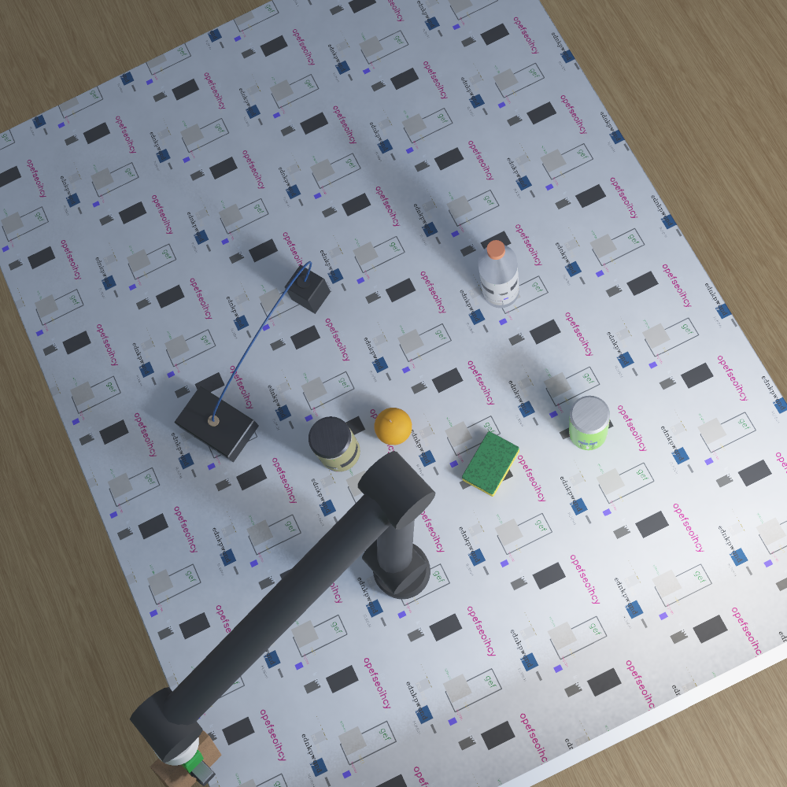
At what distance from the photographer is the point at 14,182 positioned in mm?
2458

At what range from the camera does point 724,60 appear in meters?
3.213

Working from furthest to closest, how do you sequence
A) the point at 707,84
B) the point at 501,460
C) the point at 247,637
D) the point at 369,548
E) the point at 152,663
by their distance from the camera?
the point at 707,84, the point at 152,663, the point at 501,460, the point at 369,548, the point at 247,637

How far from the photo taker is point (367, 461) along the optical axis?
2.208 m

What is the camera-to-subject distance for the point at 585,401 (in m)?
2.063

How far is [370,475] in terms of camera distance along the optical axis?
1.679m

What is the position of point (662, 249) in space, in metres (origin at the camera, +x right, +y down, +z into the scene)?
(0.485, -0.259, 2.250)

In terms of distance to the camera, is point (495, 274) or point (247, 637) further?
point (495, 274)

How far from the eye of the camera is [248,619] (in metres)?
1.755

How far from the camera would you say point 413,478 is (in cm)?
168.0

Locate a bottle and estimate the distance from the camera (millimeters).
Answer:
(499, 275), 2119 millimeters

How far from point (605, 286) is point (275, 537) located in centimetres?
74.0

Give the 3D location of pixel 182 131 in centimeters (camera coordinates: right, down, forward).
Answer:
(-41.4, -51.3, 244.3)

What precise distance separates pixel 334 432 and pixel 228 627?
38.8 cm

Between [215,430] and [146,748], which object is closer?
[215,430]

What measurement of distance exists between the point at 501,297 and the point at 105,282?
29.84 inches

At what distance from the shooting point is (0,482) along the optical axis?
10.288ft

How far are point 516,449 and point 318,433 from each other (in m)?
0.344
